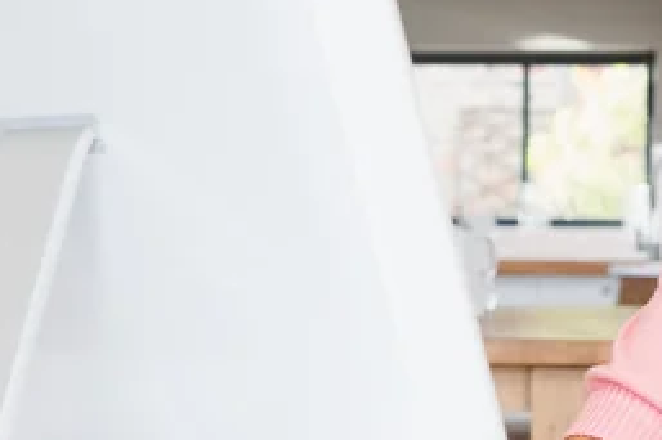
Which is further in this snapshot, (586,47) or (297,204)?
(586,47)

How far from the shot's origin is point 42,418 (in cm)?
106

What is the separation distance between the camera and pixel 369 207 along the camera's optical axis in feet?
2.67

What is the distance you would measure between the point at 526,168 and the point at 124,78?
912cm

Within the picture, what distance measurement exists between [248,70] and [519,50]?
9.04 meters

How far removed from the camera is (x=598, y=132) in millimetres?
9821

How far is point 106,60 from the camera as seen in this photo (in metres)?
0.92

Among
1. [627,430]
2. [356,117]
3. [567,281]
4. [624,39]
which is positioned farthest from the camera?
[624,39]

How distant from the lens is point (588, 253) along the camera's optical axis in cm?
865

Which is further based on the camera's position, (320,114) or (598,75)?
(598,75)

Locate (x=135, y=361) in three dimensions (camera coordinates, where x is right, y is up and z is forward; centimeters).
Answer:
(-10, -7, 98)

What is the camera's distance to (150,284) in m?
0.94

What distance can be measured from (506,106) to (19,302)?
358 inches

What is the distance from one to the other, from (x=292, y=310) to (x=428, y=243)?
80 mm

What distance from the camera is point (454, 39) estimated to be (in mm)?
9811

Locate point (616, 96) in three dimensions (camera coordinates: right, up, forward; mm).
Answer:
(1521, 659, 9777)

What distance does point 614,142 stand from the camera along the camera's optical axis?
32.2 feet

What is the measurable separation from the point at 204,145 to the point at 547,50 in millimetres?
9009

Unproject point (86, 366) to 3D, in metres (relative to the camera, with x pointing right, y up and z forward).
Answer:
(-0.13, -0.08, 1.01)

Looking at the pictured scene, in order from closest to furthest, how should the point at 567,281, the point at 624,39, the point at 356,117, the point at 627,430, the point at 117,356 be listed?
the point at 356,117, the point at 117,356, the point at 627,430, the point at 567,281, the point at 624,39

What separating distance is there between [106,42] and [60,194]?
0.26ft
